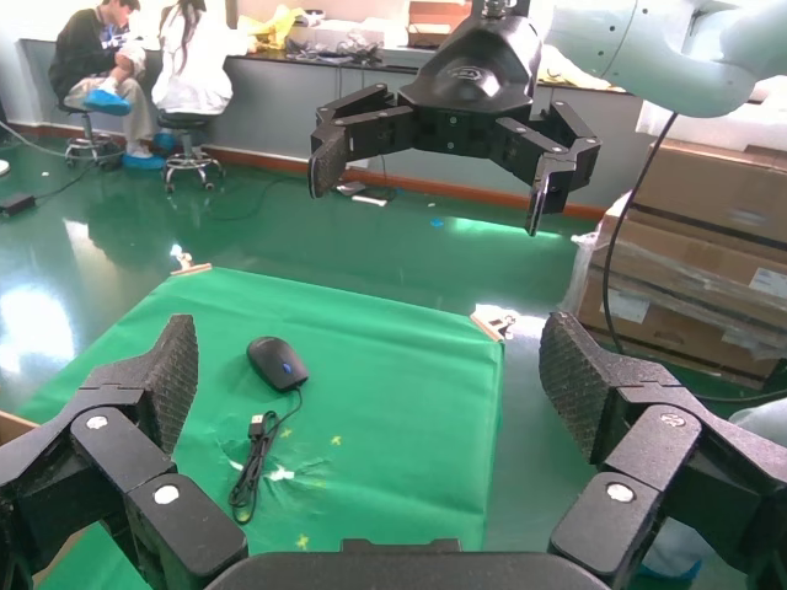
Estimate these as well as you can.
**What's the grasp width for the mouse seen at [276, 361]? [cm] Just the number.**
5.7

